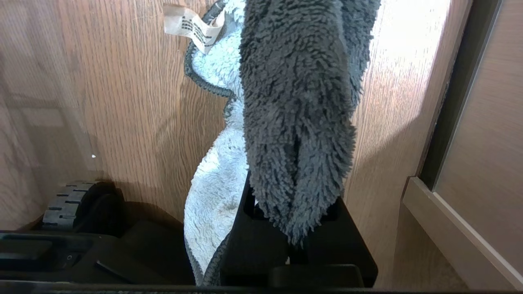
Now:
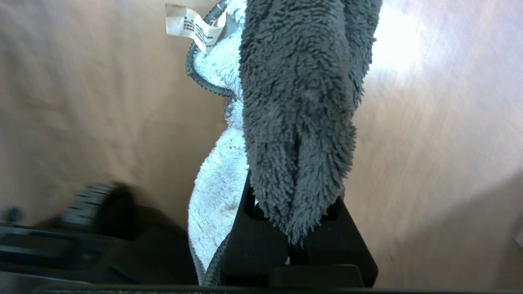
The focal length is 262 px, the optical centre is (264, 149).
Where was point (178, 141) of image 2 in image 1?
[52, 122]
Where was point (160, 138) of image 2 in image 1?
[34, 120]
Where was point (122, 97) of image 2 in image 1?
out of view
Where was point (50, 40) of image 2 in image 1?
out of view
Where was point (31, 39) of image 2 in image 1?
out of view
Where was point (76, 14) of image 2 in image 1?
out of view
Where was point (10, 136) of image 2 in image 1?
out of view
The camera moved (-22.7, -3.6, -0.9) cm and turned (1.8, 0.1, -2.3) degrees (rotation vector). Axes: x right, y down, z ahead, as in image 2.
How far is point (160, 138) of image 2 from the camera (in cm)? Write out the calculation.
In image 1: (34, 120)
Lens distortion: too large to triangulate
Estimated depth ≈ 47.6 cm
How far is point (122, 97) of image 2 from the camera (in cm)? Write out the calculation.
In image 1: out of view, so can't triangulate
Estimated depth ≈ 45.2 cm
